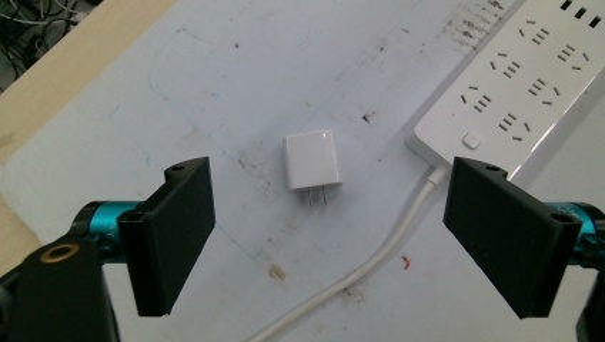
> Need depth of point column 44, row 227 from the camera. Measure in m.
Estimated at 0.299 metres.
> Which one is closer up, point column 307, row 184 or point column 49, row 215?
Point column 307, row 184 is closer.
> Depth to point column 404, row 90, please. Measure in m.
About 0.300 metres from the camera.
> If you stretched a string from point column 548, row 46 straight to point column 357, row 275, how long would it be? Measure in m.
Best guess: 0.261 metres.
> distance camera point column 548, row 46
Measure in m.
Point column 548, row 46 sits about 0.269 metres away.
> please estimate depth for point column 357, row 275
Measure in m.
0.266 metres or so.
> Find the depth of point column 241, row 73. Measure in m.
It's roughly 0.316 metres from the lens.
